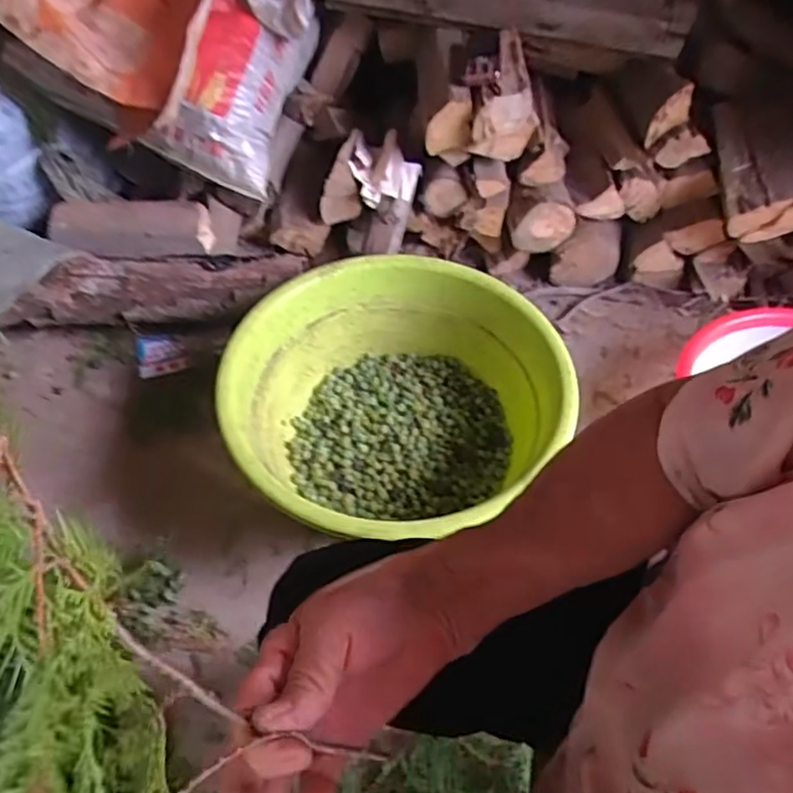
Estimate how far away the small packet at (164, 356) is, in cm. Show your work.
Edges: (136, 357), (188, 357)
Physical size ≈ 8.9 cm
Size in the image = 188 − 136 = 52 px
Focal length ≈ 650 px
Distance from the camera = focal length × physical size ÷ size in the image = 650 × 8.9 ÷ 52 = 111.2 cm
